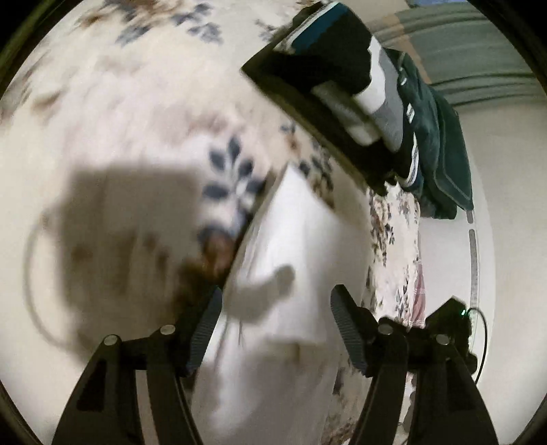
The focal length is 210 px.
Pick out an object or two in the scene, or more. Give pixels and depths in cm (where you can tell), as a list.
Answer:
- small white garment (290, 266): 18.4 cm
- wall (506, 240)
- floral bedspread (119, 112): 9.9 cm

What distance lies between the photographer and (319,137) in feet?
0.95

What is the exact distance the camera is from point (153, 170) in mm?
124

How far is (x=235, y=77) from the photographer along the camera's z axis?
184 mm

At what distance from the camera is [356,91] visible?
169mm

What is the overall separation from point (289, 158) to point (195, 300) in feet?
0.60

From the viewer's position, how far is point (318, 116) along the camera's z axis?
23.0 centimetres

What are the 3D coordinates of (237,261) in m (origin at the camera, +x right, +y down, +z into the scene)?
(-0.031, 0.025, 0.160)

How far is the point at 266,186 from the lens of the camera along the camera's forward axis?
0.20 m

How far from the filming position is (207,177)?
0.519 ft

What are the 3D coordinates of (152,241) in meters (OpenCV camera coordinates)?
(-0.083, 0.008, 0.122)

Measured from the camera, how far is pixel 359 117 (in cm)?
20.4

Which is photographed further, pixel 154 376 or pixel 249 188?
pixel 249 188

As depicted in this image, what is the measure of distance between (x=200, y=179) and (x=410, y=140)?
1.036 ft

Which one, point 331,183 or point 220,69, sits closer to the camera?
point 220,69

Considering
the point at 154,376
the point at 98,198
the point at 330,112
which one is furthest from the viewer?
the point at 330,112

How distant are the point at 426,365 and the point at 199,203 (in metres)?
0.17

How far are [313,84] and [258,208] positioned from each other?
14.7 cm
